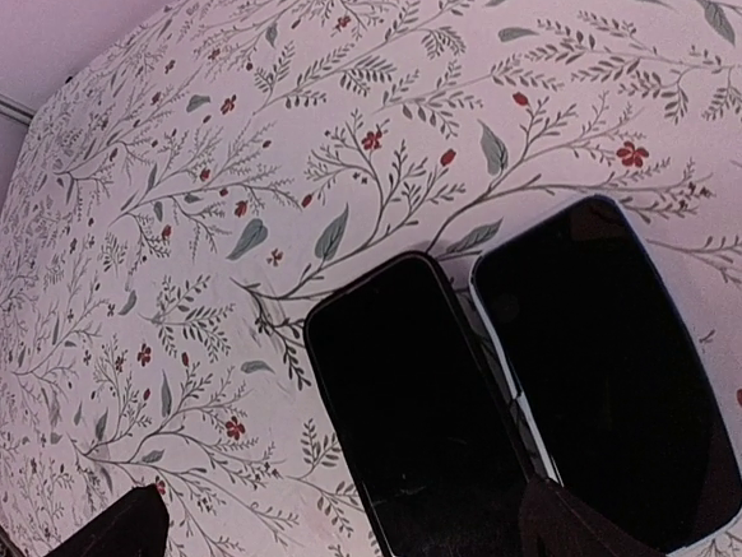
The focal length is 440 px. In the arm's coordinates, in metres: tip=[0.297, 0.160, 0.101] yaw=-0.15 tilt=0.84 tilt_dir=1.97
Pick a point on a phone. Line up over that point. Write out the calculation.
Phone: at (437, 465)
Going straight down, the gripper lands at: (447, 461)
Gap right in the picture ~ -0.004 m
Gap up in the picture ~ -0.002 m
Picture right, in the arm's axes = (cos(yaw), sin(yaw)) = (cos(-0.15), sin(-0.15)) = (0.989, -0.149)
Picture up, in the arm's axes = (-sin(yaw), cos(yaw)) = (0.149, 0.989)
Move = gap right * picture right + gap up * picture up = -0.004 * (0.989, -0.149) + (-0.002) * (0.149, 0.989) = (-0.004, -0.001) m
Target = tip + move = (0.297, 0.160) + (-0.004, -0.001) = (0.293, 0.159) m
Length of the move = sqrt((-0.004)**2 + (-0.001)**2) = 0.004 m
Already lined up (within 0.02 m)? 0.004 < 0.02, so yes
